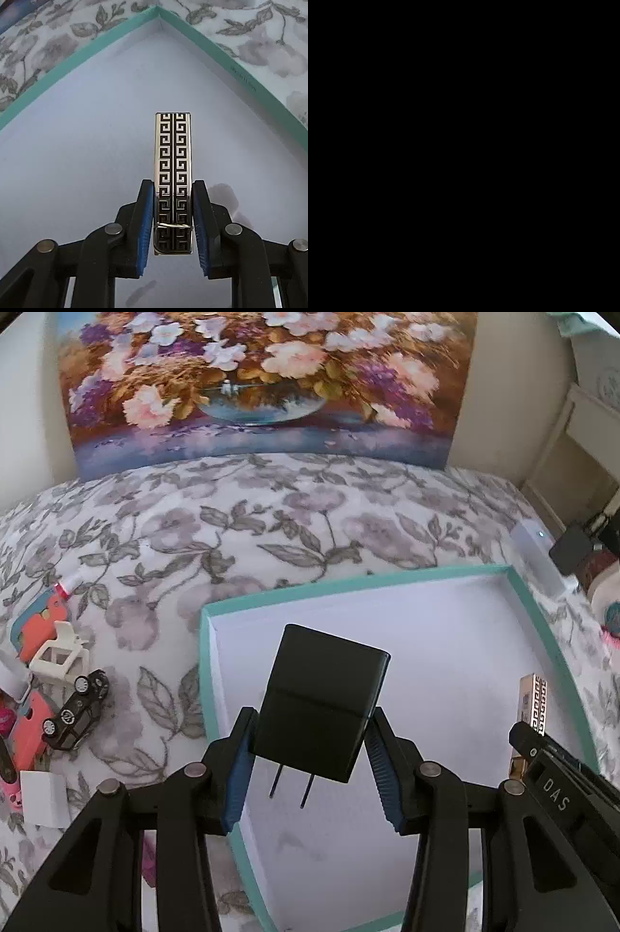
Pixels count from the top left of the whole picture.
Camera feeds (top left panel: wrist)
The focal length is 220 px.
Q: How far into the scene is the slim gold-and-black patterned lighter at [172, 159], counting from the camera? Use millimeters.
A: 119 millimeters
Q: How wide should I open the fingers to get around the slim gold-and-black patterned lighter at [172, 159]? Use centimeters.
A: 1.9 centimeters
